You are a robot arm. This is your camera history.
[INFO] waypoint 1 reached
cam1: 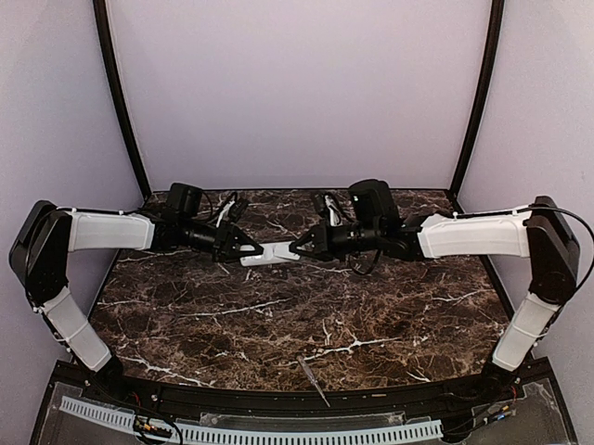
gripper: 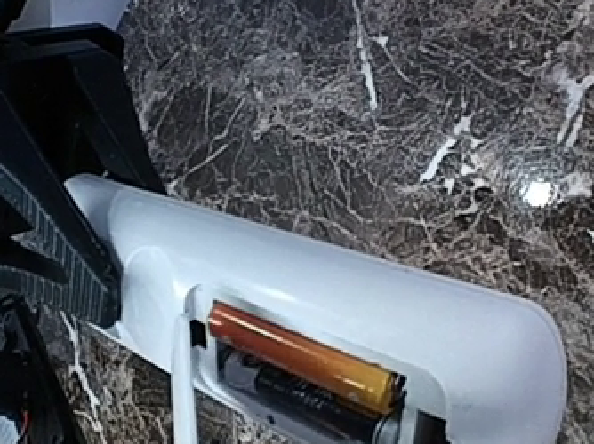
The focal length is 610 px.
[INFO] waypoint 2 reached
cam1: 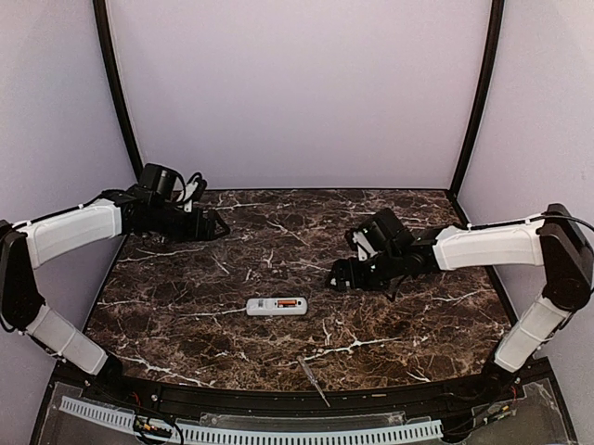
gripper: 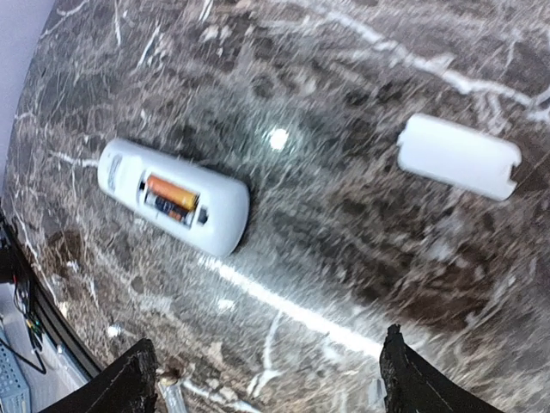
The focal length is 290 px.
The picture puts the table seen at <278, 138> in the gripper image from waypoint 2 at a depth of six inches.
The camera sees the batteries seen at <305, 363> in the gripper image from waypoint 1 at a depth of four inches.
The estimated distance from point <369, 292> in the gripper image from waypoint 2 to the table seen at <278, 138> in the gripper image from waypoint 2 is four inches.
